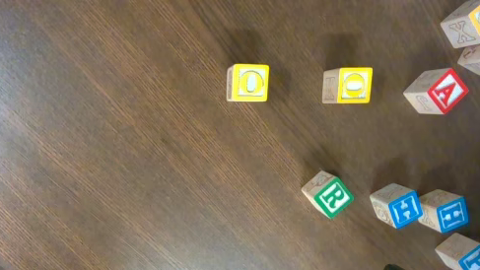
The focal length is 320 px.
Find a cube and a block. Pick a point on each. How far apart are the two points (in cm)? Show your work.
Cube: pixel (345, 80), depth ≈ 27.7 cm
Block: pixel (438, 90), depth ≈ 28.6 cm
Gap in the image plane ≈ 8.9 cm
Depth gap = 28.6 - 27.7 = 0.9 cm
Total distance = sqrt(gap in the image plane^2 + depth gap^2) = sqrt(8.9^2 + 0.9^2) = 8.9 cm
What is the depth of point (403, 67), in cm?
31.0
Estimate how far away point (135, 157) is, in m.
0.306
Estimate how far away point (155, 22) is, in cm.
28.1
